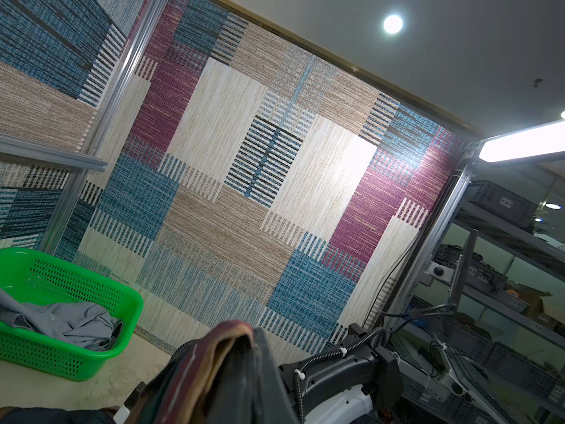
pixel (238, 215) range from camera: 71.3 cm
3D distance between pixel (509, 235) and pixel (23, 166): 289.4 cm
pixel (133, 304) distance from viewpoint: 64.4 cm
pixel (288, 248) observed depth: 73.2 cm
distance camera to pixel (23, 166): 50.1 cm
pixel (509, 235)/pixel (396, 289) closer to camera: pixel (396, 289)
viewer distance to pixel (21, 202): 53.9 cm
